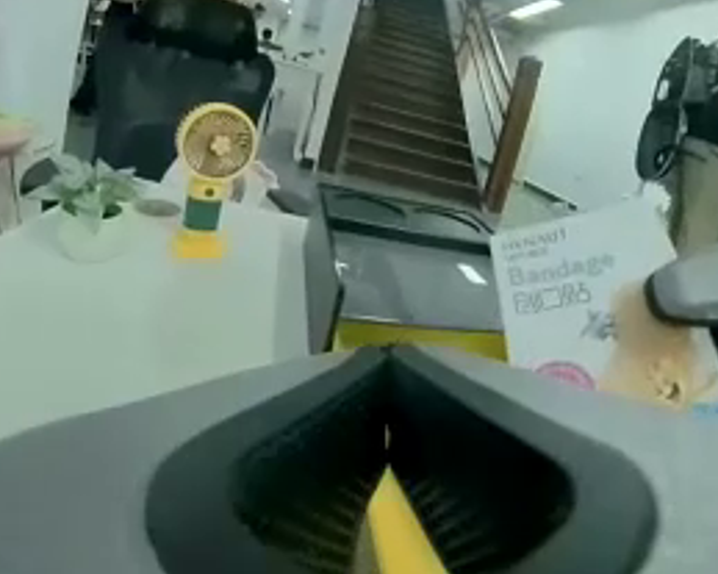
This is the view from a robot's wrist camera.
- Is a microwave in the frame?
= Nope
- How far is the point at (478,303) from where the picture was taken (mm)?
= 329
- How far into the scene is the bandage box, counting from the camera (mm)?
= 193
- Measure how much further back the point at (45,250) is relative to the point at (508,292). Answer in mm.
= 120
